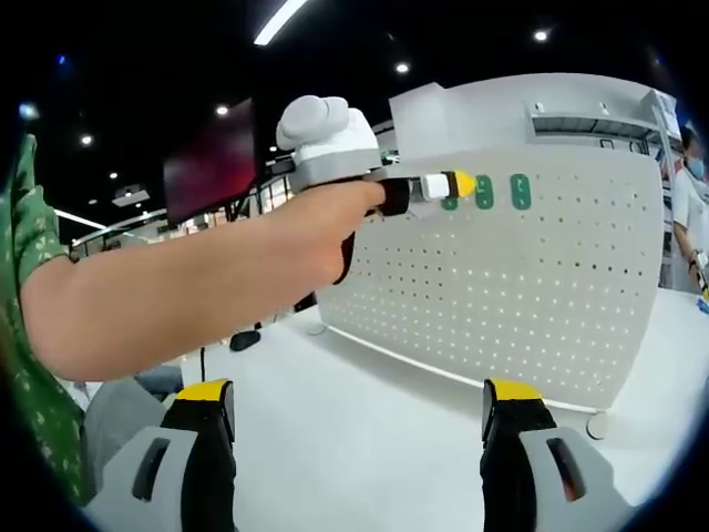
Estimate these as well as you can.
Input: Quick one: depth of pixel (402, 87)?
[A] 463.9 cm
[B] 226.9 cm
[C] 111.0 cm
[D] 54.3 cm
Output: B
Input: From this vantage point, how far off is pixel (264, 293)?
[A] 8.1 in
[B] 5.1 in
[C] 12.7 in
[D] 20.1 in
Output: B
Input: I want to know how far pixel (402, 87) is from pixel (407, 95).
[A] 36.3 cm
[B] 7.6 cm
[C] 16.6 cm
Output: C
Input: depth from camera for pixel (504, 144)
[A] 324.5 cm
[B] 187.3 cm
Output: B
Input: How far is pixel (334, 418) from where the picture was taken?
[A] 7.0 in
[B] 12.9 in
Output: B
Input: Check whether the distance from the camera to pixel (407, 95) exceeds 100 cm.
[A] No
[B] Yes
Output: B
